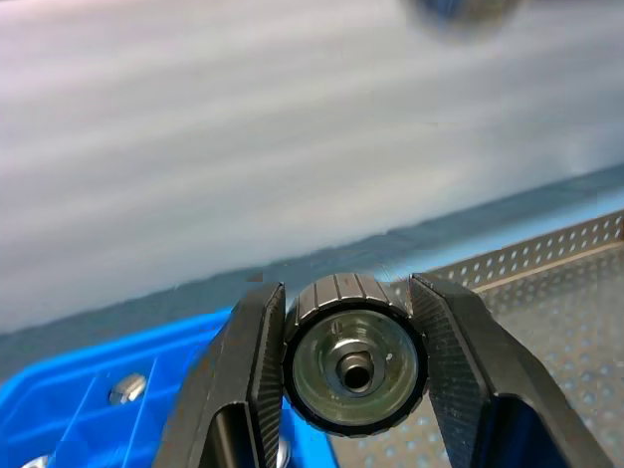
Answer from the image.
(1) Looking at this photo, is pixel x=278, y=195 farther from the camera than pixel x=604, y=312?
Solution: Yes.
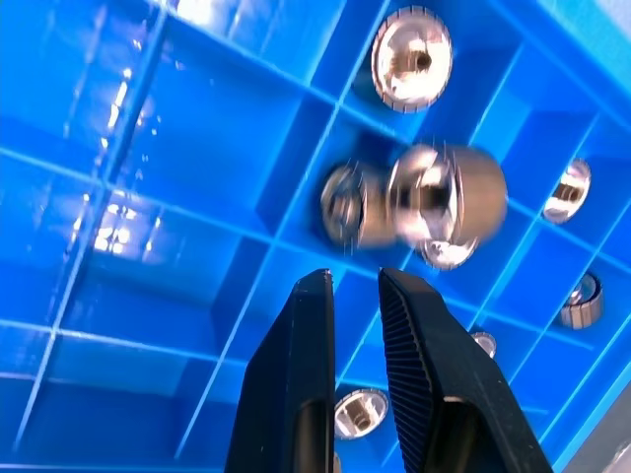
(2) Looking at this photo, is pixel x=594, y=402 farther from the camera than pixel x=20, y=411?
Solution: Yes.
